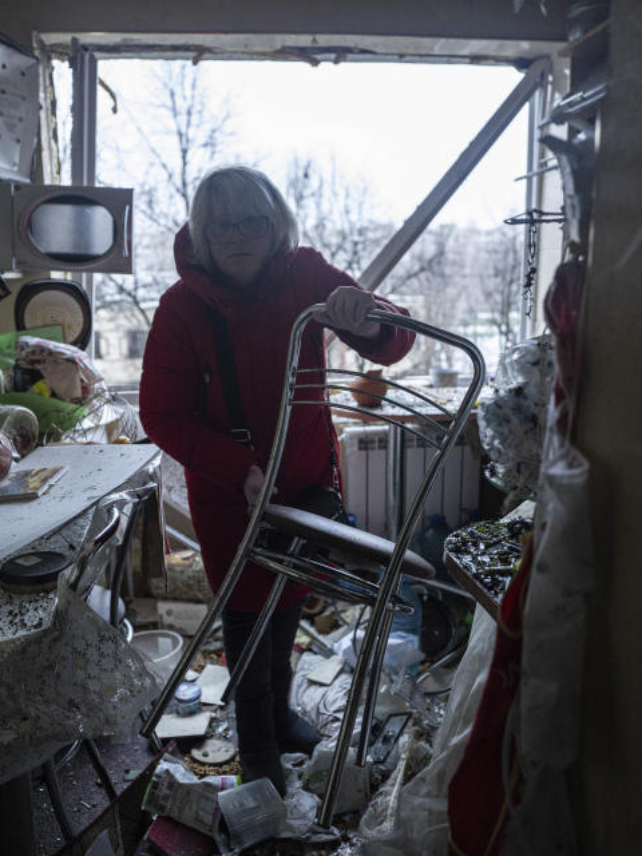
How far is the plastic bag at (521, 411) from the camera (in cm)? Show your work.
Edge pixels: (536, 336), (508, 510)
Real span ~ 26.8 cm
Span in the image = sqrt((536 - 508)**2 + (510 - 336)**2) = 176 px
Focal length ~ 700 px
Depth = focal length * real span / span in the image = 700 * 26.8 / 176 = 106.6 cm
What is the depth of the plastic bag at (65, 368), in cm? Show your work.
Edge pixels: (22, 336), (93, 396)
Real span ~ 29.7 cm
Span in the image = sqrt((93 - 22)**2 + (396 - 336)**2) = 93 px
Depth = focal length * real span / span in the image = 700 * 29.7 / 93 = 223.5 cm
